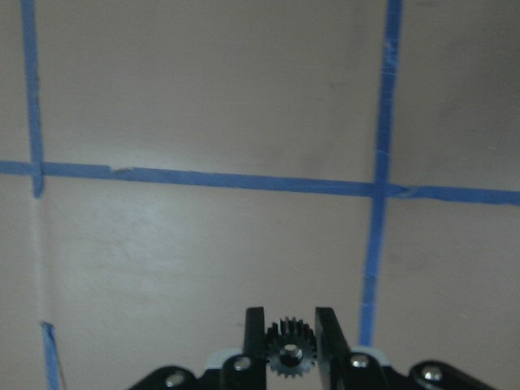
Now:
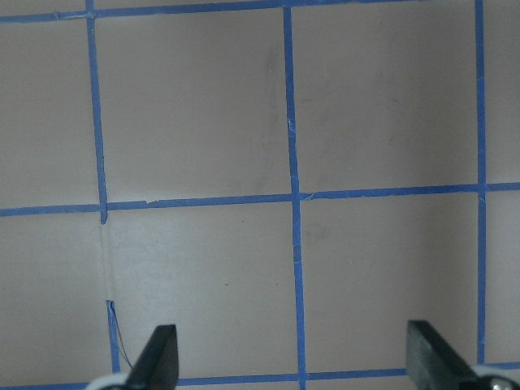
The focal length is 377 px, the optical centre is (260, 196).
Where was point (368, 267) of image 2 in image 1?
[489, 327]
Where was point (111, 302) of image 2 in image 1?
[50, 327]
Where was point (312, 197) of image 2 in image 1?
[411, 193]
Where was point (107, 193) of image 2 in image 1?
[44, 146]
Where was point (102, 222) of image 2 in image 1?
[35, 193]
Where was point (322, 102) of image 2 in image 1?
[464, 10]
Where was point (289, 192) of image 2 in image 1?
[369, 180]
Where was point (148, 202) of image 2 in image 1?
[113, 169]
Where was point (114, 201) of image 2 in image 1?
[55, 160]
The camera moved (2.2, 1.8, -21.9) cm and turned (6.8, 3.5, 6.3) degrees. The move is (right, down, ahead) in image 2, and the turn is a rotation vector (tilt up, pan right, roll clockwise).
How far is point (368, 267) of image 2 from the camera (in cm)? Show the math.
In image 1: (489, 327)
Lens distortion: small
Without the rotation = (489, 327) rotated by (-6.8, -3.5, -6.3) degrees = (483, 348)
Disparity in x = 483 - 368 = 115 px
Pixels from centre = 483 - 260 = 223 px
Depth = (focal length * move right - pixels from centre * move ahead) / disparity = (377 * 2.2 - 223 * (-21.9)) / 115 = (829.4 - (-4883.7)) / 115 = 5713.1 / 115 = 49.7 cm
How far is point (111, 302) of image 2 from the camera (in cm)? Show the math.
In image 1: (50, 327)
Lens distortion: small
Without the rotation = (50, 327) rotated by (-6.8, -3.5, -6.3) degrees = (26, 412)
Disparity in y = 412 - 302 = 110 px
Pixels from centre = 412 - 196 = 216 px
Depth = (focal length * move down - pixels from centre * move ahead) / disparity = (377 * 1.8 - 216 * (-21.9)) / 110 = (678.6 - (-4730.4)) / 110 = 5409 / 110 = 49.2 cm
